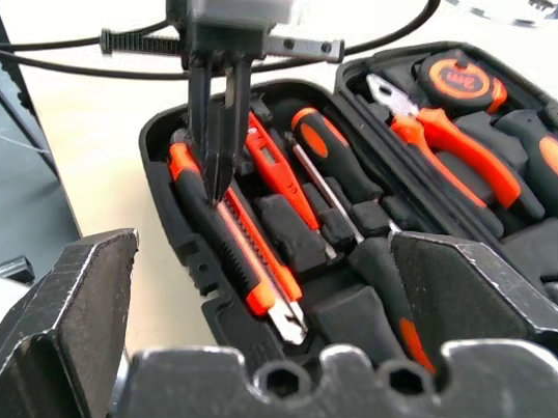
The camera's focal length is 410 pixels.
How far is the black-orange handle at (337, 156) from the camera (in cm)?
25.1
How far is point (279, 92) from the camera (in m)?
0.297
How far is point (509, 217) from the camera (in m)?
0.249
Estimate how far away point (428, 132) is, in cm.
27.6
